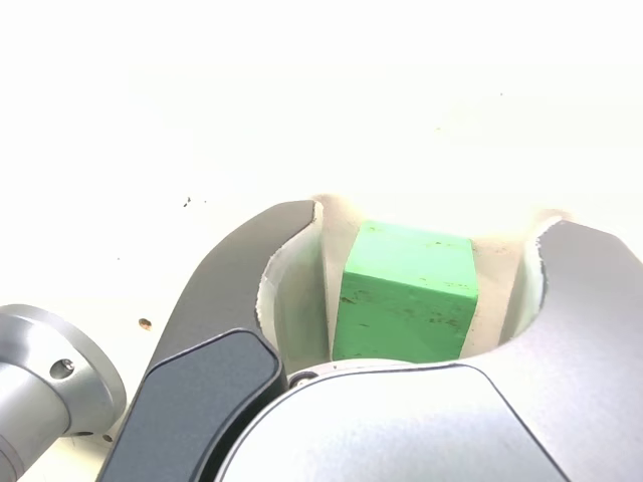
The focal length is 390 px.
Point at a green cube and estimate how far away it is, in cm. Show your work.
Position in the image: (409, 285)
Endpoints: (340, 288), (475, 306)
Size in the image = √((475 − 340)² + (306 − 288)²) = 136 px
Real size ≈ 4.0 cm
Depth = focal length × real size ÷ size in the image = 390 × 4.0 ÷ 136 = 11.5 cm
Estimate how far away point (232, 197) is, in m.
0.164
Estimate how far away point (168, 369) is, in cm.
6.9
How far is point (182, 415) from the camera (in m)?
0.061
